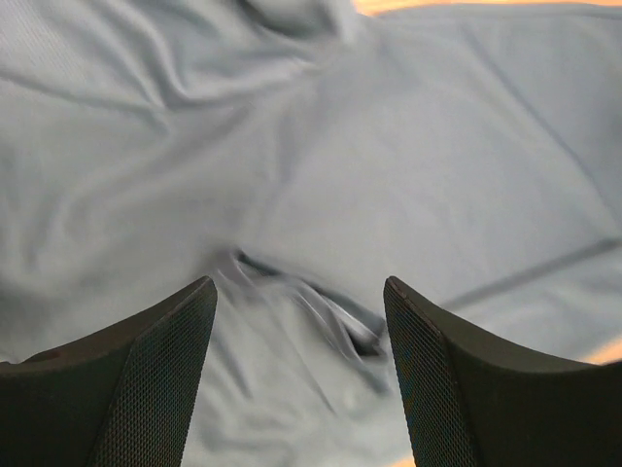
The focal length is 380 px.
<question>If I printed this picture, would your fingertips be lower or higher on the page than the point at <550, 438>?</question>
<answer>higher</answer>
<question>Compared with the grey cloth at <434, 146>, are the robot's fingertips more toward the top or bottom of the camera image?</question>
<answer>bottom</answer>
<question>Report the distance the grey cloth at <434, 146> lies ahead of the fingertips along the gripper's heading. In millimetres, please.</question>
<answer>126</answer>
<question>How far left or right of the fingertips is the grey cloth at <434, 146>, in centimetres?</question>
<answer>right: 8.7</answer>
